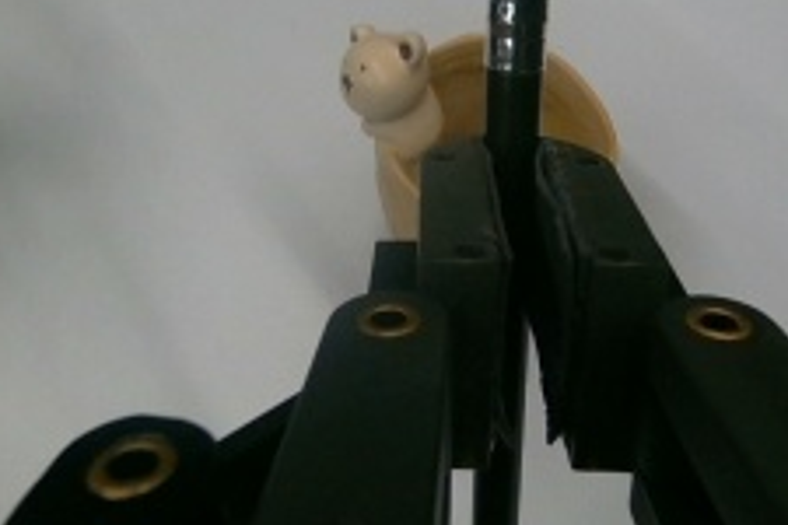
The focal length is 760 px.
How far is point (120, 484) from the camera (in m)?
0.057
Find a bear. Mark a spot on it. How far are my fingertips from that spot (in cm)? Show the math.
Where the fingertips would meet: at (503, 218), depth ≈ 11.2 cm
Bear: at (386, 61), depth ≈ 21.5 cm
Ahead = object depth − fingertip depth = 21.5 − 11.2 = 10.3 cm
Right of the fingertips ≈ -2.5 cm
Down from the fingertips ≈ -3.8 cm
Distance = √(ahead² + right² + down²) = √(10.3² + (-2.5)² + (-3.8)²) = 11.3 cm
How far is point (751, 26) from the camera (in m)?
0.341
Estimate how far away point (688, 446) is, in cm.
6.4
